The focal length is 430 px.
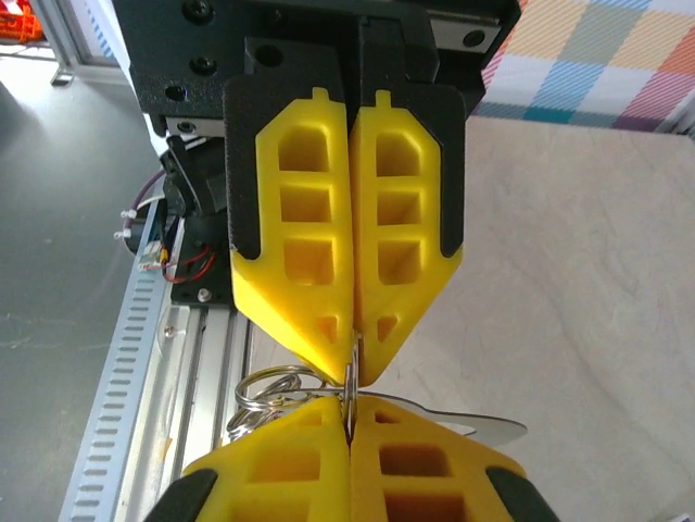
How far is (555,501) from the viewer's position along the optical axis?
0.389 metres

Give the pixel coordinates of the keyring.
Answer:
(351,382)

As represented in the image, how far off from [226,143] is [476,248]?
49.0cm

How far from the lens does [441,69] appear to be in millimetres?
126

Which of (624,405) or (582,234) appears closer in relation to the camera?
(624,405)

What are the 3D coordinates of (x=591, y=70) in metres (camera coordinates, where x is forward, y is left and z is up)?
(0.686, -0.404, 0.312)

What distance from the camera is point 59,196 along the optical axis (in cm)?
50.1

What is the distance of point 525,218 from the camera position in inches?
22.69

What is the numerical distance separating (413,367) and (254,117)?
0.392 meters

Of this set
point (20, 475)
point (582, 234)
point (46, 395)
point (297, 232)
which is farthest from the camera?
point (582, 234)

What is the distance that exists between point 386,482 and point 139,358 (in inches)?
16.18

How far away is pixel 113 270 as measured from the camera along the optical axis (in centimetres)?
45.9

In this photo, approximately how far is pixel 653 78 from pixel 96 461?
93.4cm

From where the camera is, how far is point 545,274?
1.733ft

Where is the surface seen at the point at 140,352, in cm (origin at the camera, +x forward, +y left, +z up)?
(41.5, 19.7, -8.8)

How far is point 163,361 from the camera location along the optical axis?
41.3 centimetres

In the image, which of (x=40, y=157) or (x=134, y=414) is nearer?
(x=134, y=414)

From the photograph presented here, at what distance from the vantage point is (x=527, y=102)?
736 mm
